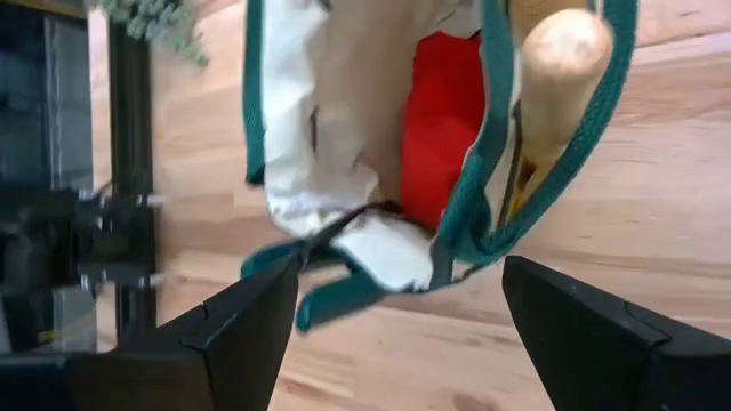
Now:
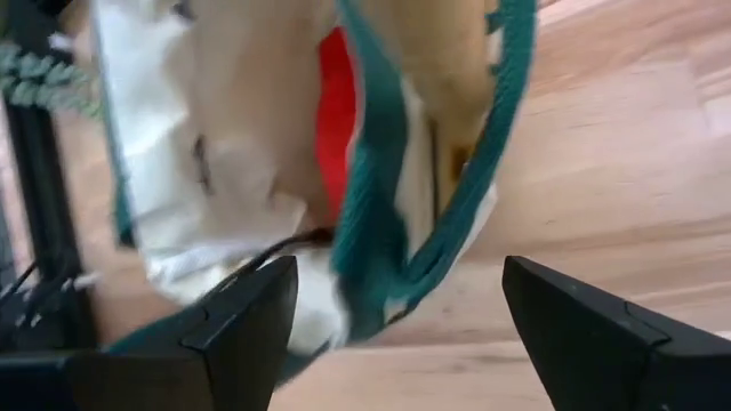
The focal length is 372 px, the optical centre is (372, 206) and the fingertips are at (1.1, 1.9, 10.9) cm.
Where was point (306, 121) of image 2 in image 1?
[392, 108]
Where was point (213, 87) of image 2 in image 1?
[332, 68]
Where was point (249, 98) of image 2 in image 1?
[354, 81]
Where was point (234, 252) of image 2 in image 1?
[325, 207]
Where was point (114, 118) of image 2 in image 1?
[262, 83]
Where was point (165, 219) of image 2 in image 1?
[285, 168]
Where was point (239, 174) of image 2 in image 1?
[334, 142]
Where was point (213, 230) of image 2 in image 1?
[312, 184]
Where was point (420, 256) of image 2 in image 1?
[494, 237]
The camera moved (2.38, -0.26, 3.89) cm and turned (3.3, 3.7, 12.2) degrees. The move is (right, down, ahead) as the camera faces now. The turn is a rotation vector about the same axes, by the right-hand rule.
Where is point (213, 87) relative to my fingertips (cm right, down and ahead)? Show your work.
Match in image 1: (332, 68)
Lens distortion: small
With the camera's turn undone = (332, 68) rotated by (-3.3, -3.7, -12.2) degrees = (283, 104)
Disparity in x = 283 - 213 = 70 px
Pixels from centre = 283 - 372 = -89 px
Depth = (focal length * move right - pixels from centre * move ahead) / disparity = (372 * 2.38 - (-89) * 3.89) / 70 = (885.36 - (-346.21)) / 70 = 1231.57 / 70 = 17.6 cm
Right of the camera = (x - centre x) * depth / focal length = (213 - 372) * 17.6 / 372 = -7.5 cm
Down from the camera = (y - centre y) * depth / focal length = (87 - 206) * 17.6 / 372 = -5.6 cm
Offset = (right, down, depth) - fingertips = (-7.5, -5.6, 17.6) - (1.1, 1.9, 10.9) = (-8.6, -7.5, 6.7) cm
Between the fingers? no
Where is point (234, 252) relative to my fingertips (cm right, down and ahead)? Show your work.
Match in image 1: (325, 207)
Lens distortion: small
With the camera's turn undone = (325, 207) rotated by (-3.3, -3.7, -12.2) degrees = (304, 241)
Disparity in x = 304 - 234 = 70 px
Pixels from centre = 304 - 372 = -68 px
Depth = (focal length * move right - pixels from centre * move ahead) / disparity = (372 * 2.38 - (-68) * 3.89) / 70 = (885.36 - (-264.52)) / 70 = 1149.88 / 70 = 16.4 cm
Right of the camera = (x - centre x) * depth / focal length = (234 - 372) * 16.4 / 372 = -6.1 cm
Down from the camera = (y - centre y) * depth / focal length = (252 - 206) * 16.4 / 372 = 2.0 cm
Offset = (right, down, depth) - fingertips = (-6.1, 2.0, 16.4) - (1.1, 1.9, 10.9) = (-7.2, 0.1, 5.5) cm
Between the fingers? no
